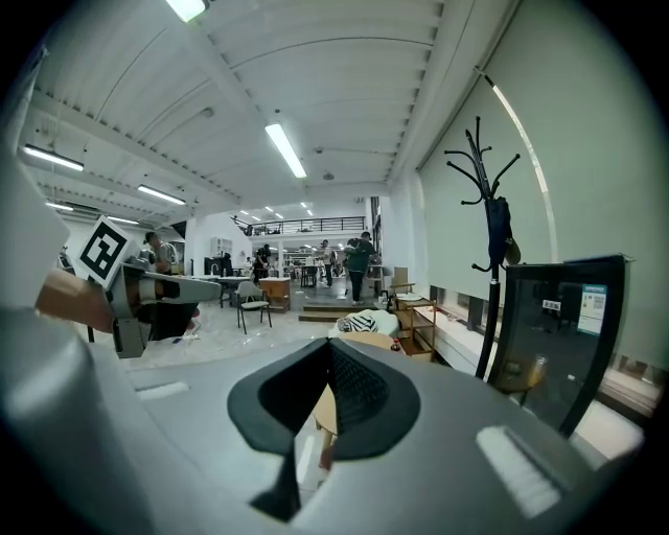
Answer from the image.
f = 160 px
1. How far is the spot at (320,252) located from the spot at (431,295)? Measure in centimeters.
315.9 cm
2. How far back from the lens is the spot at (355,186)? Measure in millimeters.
3163 mm
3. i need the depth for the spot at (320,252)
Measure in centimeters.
453.6 cm
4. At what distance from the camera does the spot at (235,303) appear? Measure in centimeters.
347.2 cm
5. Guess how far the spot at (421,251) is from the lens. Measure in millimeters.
2047 mm
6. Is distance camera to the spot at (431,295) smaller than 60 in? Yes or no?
No
